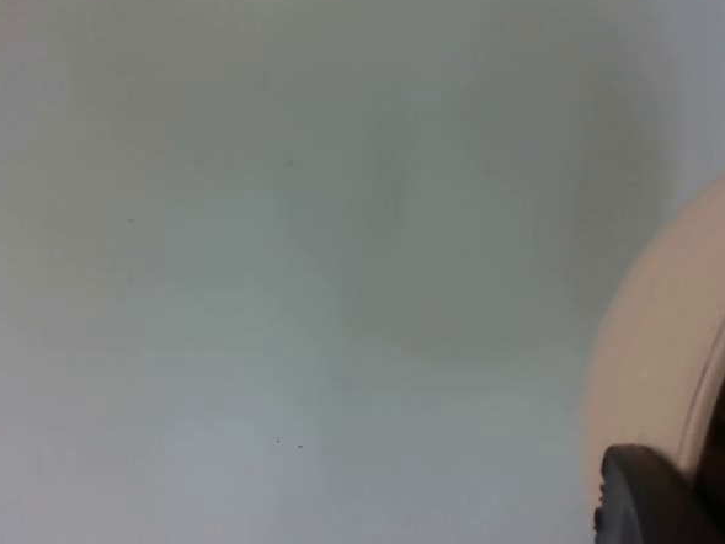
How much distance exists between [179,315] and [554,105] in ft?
0.473

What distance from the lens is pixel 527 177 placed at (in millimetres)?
261

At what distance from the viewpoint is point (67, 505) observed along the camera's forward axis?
224 mm

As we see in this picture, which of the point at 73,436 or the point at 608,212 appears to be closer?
the point at 73,436

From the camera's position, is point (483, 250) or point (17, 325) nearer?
point (17, 325)

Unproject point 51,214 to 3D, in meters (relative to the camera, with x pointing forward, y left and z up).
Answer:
(0.216, 0.088, 0.016)

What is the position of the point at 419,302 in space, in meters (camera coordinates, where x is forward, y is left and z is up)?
(0.253, -0.019, -0.010)

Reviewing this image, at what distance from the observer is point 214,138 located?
22.8 centimetres

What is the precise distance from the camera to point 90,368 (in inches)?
8.78

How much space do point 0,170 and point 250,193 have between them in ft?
0.226

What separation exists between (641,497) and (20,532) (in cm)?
18.9

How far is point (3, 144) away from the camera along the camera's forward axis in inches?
8.31

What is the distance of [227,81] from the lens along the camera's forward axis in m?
0.228

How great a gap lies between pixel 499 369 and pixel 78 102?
15.9 cm

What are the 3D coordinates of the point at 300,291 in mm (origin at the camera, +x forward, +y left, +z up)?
(240, 20, -6)

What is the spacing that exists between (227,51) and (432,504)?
16.3cm

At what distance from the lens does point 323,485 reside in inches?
9.76

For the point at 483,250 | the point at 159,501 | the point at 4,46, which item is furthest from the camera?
the point at 483,250

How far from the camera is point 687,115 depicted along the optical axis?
0.913 feet

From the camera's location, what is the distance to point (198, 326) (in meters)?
0.231

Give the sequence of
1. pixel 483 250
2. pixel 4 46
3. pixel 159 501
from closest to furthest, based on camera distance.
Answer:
pixel 4 46
pixel 159 501
pixel 483 250

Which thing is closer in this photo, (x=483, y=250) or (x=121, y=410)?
(x=121, y=410)

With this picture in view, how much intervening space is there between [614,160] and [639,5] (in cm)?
5.4
